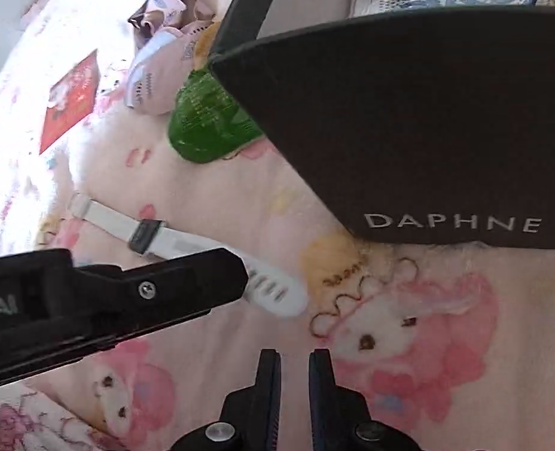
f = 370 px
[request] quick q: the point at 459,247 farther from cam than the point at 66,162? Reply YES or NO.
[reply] NO.
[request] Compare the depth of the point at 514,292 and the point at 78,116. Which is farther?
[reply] The point at 78,116.
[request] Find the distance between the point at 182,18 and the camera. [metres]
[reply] 0.28 m.
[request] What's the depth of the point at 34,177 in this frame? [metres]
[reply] 0.33 m.
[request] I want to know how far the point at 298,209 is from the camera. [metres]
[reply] 0.18 m.
